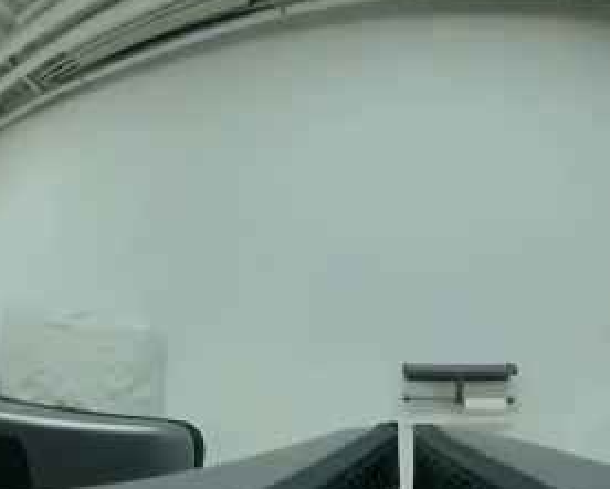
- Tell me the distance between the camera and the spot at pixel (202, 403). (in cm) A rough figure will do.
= 109
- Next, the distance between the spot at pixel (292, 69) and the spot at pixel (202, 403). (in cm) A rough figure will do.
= 136
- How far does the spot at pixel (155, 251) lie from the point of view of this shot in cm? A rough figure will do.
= 135
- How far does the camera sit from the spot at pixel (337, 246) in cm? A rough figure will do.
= 107
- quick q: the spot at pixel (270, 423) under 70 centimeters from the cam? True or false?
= false
